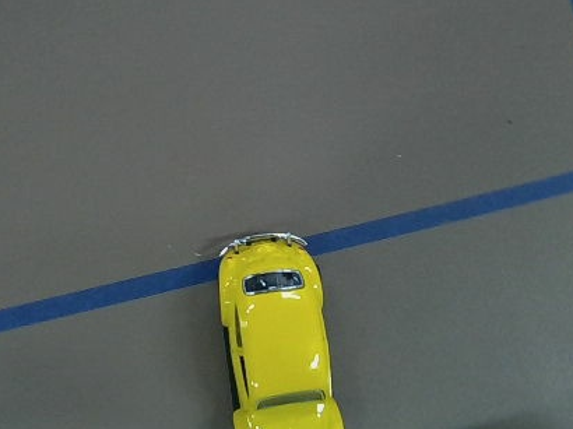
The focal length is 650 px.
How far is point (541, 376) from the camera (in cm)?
30.7
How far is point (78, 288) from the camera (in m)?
0.29
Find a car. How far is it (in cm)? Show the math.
Position in the image: (288, 418)
Opposite edges: (228, 367), (328, 352)
Apparent span = √((328 - 228)² + (367 - 352)²) = 101 px
Real span ≈ 4.3 cm
Depth = focal length × real span / apparent span = 650 × 4.3 / 101 = 27.7 cm
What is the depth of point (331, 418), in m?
0.27
